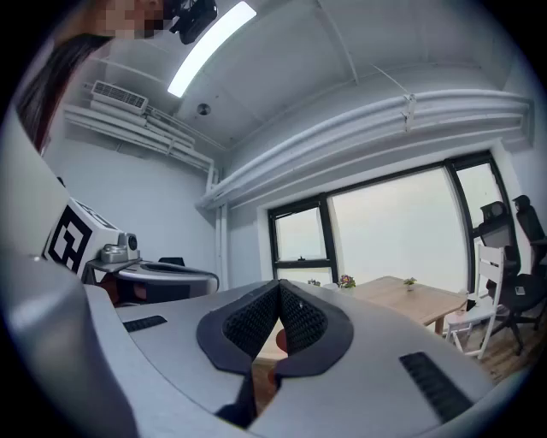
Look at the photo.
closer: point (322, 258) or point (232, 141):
Point (322, 258).
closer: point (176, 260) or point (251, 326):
Point (251, 326).
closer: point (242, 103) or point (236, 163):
Point (242, 103).
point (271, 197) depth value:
1.80 meters.
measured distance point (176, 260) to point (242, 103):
2.45 meters.
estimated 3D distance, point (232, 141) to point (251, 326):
2.97 meters.
